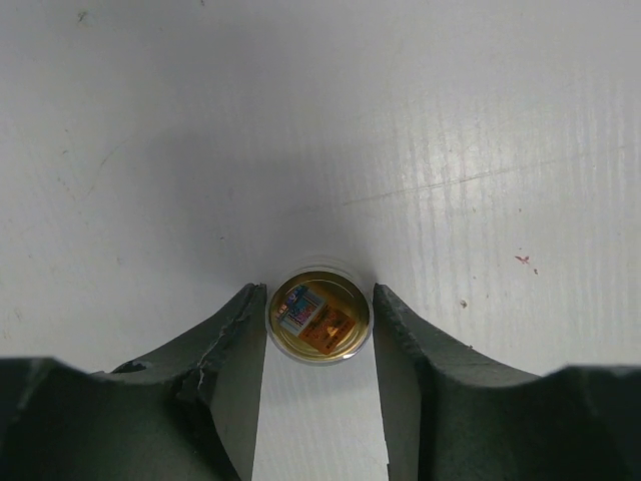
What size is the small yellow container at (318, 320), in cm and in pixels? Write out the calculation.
Real size ≈ 3.7 cm
Edges: (284, 281), (356, 353)
Apparent size = √((356 - 284)² + (353 - 281)²) = 102 px
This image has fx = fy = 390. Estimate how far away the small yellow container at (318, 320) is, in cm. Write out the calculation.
Depth = focal length × real size / apparent size = 390 × 3.7 / 102 = 14.1 cm
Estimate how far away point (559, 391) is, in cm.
3.6
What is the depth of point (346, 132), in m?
0.14
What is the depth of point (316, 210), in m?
0.14
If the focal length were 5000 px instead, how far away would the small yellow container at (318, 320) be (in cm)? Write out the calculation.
Depth = focal length × real size / apparent size = 5000 × 3.7 / 102 = 181.4 cm
